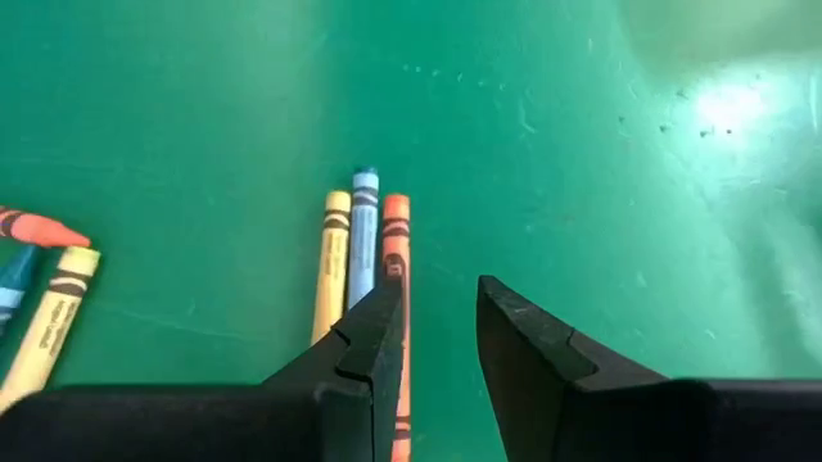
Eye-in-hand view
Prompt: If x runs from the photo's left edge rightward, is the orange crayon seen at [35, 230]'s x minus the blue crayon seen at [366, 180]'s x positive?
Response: No

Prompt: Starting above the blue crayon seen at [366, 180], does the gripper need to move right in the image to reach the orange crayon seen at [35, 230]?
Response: No

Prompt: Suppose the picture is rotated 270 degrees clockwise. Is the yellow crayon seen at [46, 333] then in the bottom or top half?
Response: Bottom

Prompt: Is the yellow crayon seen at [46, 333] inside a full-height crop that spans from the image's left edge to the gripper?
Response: Yes

